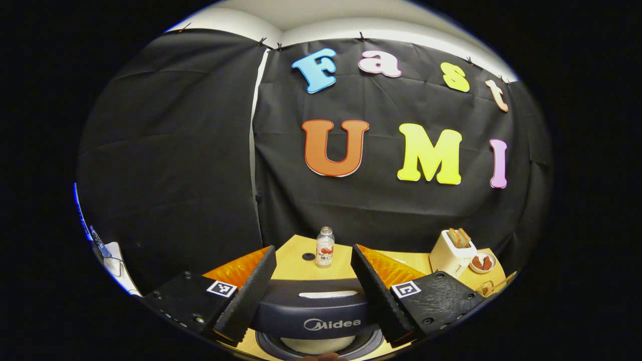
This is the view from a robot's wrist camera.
(1) How far away from the viewer does point (449,159) sit? Reply in plain English.
Solution: I'd say 0.537 meters.
(2) What is the depth value of point (328,88)? Reply in plain English.
Solution: Looks like 0.653 meters.
(3) Roughly how much farther back than point (443,151) is point (209,250)? Reply in plain English.
Solution: Close to 0.090 meters.
(4) Measure how far point (328,88) and point (268,101) are from each other. Reply in plain English.
Solution: Somewhere around 0.331 meters.
(5) How far into the scene is point (444,124), counting from the camera? Reply in plain English.
Solution: Roughly 0.518 meters.
(6) Under 1 meter from the camera, point (268,101)?
Solution: Yep
